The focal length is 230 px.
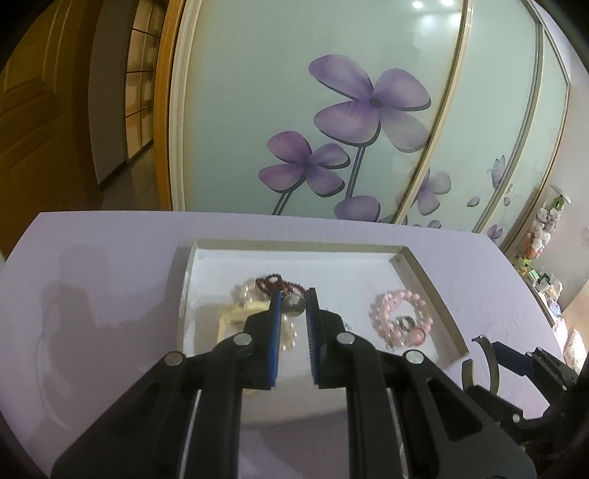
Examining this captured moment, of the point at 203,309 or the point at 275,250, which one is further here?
the point at 275,250

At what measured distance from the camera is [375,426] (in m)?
0.040

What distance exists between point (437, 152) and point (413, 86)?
0.306 m

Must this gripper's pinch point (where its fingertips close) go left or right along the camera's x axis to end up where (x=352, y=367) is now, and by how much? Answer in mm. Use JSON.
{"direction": "right", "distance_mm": 19}

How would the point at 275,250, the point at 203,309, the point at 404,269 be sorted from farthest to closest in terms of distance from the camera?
1. the point at 404,269
2. the point at 275,250
3. the point at 203,309

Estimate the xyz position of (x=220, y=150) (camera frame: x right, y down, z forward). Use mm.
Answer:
(-202, -247, 567)

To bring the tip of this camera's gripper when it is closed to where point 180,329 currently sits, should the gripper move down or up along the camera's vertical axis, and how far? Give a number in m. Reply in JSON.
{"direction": "down", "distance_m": 0.039}

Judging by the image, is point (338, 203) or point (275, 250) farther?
point (338, 203)

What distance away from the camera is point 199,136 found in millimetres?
524

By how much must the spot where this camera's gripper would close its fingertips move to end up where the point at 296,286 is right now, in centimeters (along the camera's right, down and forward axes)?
(0.3, 1.6, 11.5)

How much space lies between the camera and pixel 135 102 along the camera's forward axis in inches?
66.69

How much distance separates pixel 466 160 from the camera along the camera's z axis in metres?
0.751

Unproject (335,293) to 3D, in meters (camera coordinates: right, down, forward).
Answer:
(0.047, 0.061, 0.252)

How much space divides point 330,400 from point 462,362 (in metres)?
0.187

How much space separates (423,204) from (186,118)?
96.8 centimetres

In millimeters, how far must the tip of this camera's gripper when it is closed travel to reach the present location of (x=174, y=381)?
87

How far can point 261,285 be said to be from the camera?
227 millimetres

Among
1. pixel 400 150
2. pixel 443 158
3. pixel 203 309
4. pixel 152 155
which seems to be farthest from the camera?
pixel 152 155

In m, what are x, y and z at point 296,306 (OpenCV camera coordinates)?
(0.001, 0.037, 0.124)

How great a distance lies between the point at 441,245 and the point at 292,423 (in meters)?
0.424

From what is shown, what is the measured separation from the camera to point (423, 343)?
8.38 inches

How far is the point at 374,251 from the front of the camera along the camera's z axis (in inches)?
12.03

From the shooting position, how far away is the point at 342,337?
0.254 ft

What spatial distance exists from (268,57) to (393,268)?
54.3 centimetres

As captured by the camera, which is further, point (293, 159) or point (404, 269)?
point (293, 159)

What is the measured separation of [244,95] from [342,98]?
26.5cm

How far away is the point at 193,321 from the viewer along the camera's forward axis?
7.40 inches
